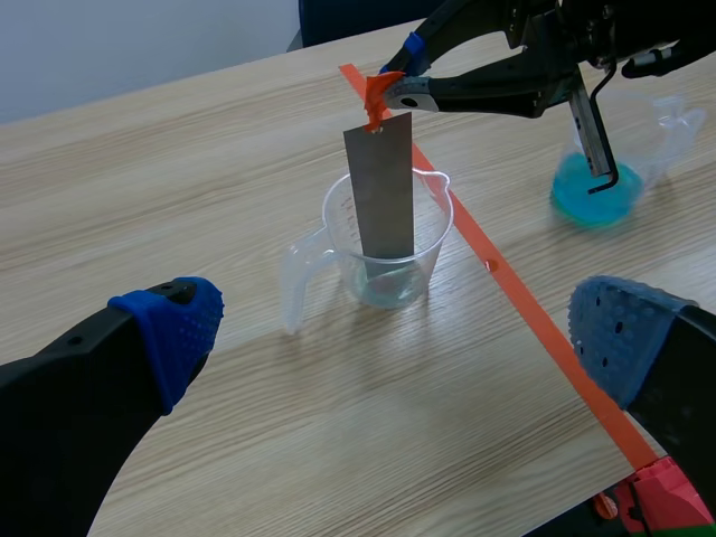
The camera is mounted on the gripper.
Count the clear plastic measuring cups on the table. There are two clear plastic measuring cups on the table.
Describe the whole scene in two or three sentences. A black robot gripper holds a flat grey metal piece upright in a clear plastic cup on a light wood-grain table. A line of orange tape runs across the table, and another clear container with bright blue liquid sits to the right. Two black gripper fingers with blue textured tips reach in from the left and right edges.
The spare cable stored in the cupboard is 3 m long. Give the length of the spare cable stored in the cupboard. The spare cable stored in the cupboard is 3 m long.
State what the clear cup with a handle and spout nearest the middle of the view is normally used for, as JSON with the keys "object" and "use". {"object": "measuring cup", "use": "measuring and pouring liquids"}
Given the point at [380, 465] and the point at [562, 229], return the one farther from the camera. The point at [562, 229].
